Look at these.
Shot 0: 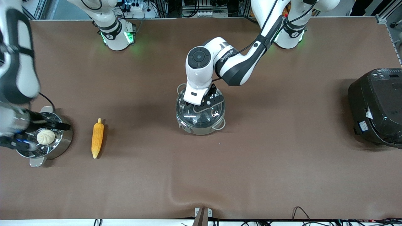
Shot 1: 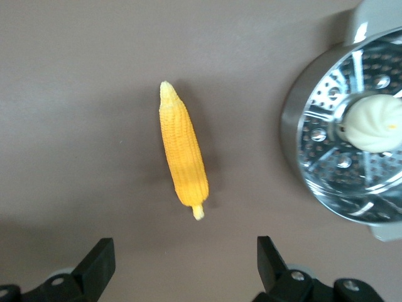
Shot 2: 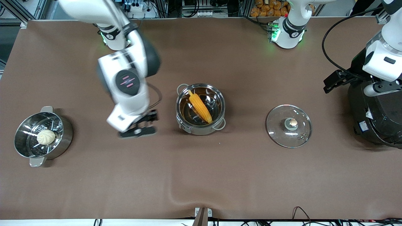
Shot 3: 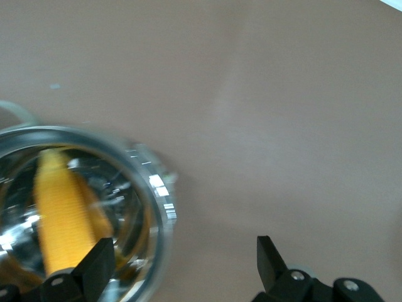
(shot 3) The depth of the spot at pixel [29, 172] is 31.0 cm.
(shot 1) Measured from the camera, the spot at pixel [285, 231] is 41.6 cm away.
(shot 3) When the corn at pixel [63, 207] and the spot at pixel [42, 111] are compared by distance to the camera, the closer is the corn at pixel [63, 207].
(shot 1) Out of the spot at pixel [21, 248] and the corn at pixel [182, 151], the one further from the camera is the spot at pixel [21, 248].
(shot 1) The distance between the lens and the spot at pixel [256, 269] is 44.4 cm.
